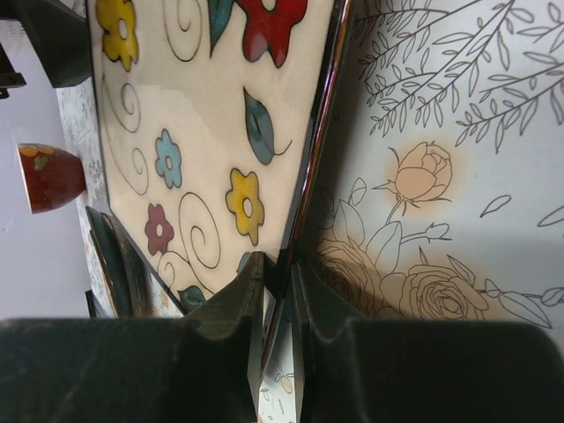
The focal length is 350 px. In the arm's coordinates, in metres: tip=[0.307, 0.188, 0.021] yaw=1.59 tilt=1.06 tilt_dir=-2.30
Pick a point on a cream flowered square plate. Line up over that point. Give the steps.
Cream flowered square plate: pixel (214, 88)
Where the gripper would land: (295, 255)
Error right in the image ≈ -0.031 m
Error up in the image ≈ 0.072 m
Image right, in the arm's axes = (cos(yaw), sin(yaw)) = (cos(1.59), sin(1.59)) = (-0.019, 1.000)
Image up, in the arm's axes = (-sin(yaw), cos(yaw)) = (-1.000, -0.019)
Move = error right × image right + error up × image up = -0.031 × (-0.019, 1.000) + 0.072 × (-1.000, -0.019) = (-0.071, -0.032) m
Target = tip + move = (0.307, 0.188) + (-0.071, -0.032) = (0.236, 0.156) m
Length of the move = √((-0.071)² + (-0.032)²) = 0.078 m
Lined up to begin with (within 0.02 m)? 0.078 ≥ 0.02, so no
